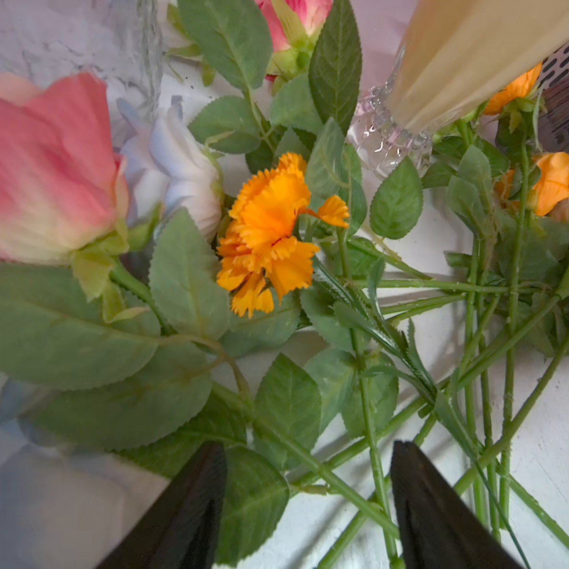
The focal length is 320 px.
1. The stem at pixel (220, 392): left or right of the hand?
left
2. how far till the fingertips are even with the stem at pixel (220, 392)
4.1 cm
